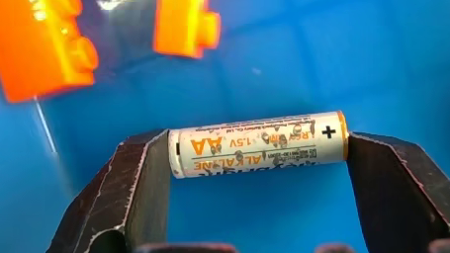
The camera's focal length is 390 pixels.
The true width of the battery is 1.3 centimeters.
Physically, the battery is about 4.9 centimeters in length.
